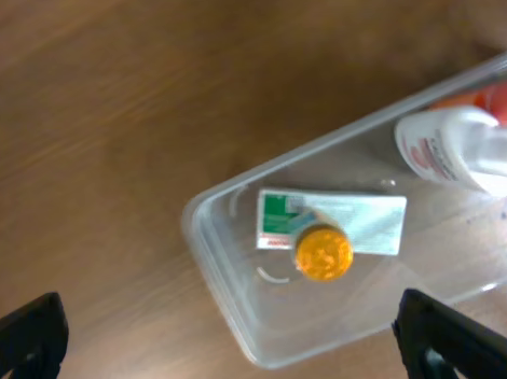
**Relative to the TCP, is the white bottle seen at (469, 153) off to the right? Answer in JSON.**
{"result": true}

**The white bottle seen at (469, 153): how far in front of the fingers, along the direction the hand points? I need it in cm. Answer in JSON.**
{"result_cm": 12.4}

